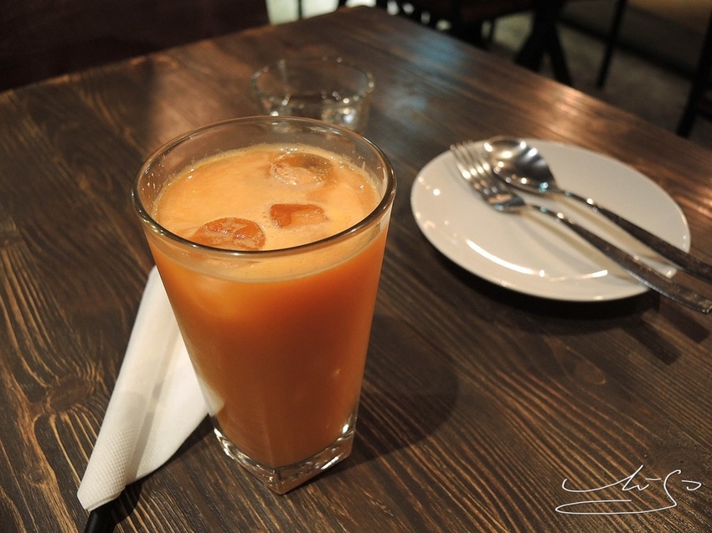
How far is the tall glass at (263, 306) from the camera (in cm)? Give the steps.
Edge pixels: (275, 116), (275, 492)
Actual size ≈ 15.7 cm
Size in the image = 492 − 116 = 376 px
Focal length ≈ 580 px
Distance from the camera = focal length × actual size / size in the image = 580 × 15.7 / 376 = 24.2 cm
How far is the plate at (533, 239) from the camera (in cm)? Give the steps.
Edge pixels: (410, 188), (687, 248)
Actual size ≈ 20.2 cm
Size in the image = √((687 − 410)² + (248 − 188)²) = 283 px
Distance from the camera = focal length × actual size / size in the image = 580 × 20.2 / 283 = 41.4 cm
